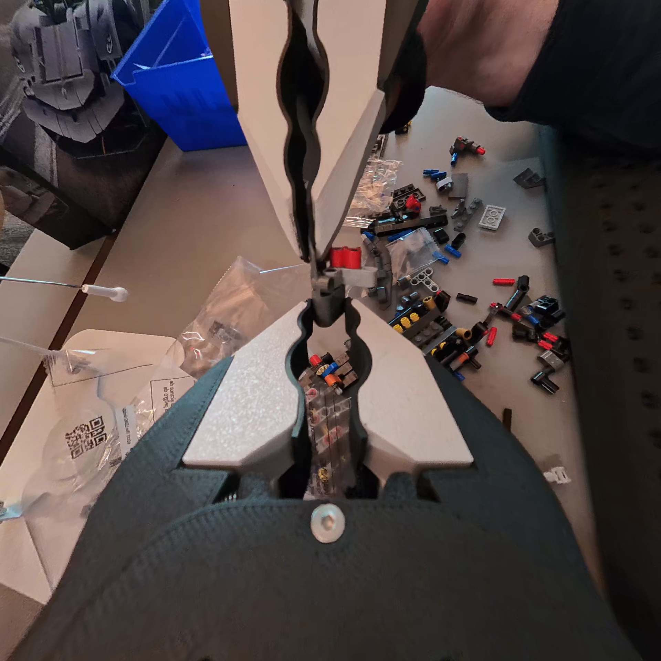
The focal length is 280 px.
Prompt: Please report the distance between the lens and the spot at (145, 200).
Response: 39.3 cm

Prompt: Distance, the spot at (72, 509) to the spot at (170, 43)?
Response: 57.5 cm

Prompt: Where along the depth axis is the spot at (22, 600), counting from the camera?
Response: 22.6 cm

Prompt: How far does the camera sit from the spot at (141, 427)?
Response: 22.7 cm

